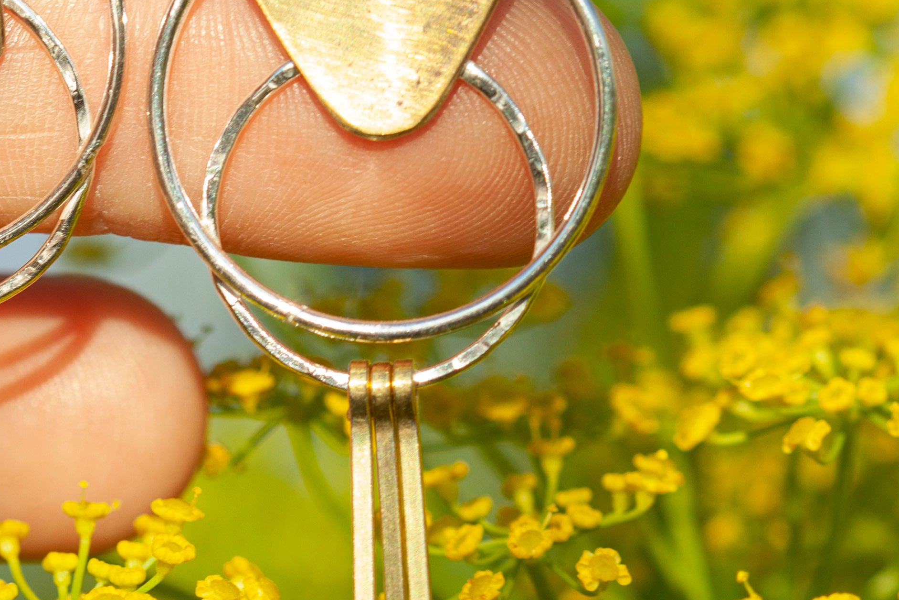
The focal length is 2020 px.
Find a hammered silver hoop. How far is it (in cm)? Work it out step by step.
Pixel: (432, 323)
Endpoints: (207, 264), (612, 70)
Apparent span = sqrt((612 - 207)^2 + (264 - 70)^2) = 449 px
Real span: about 2.2 cm
Distance from the camera = focal length * real span / apparent span = 2020 * 2.2 / 449 = 9.9 cm
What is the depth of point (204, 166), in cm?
10.6
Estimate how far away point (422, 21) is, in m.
0.099
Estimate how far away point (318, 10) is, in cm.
10.0
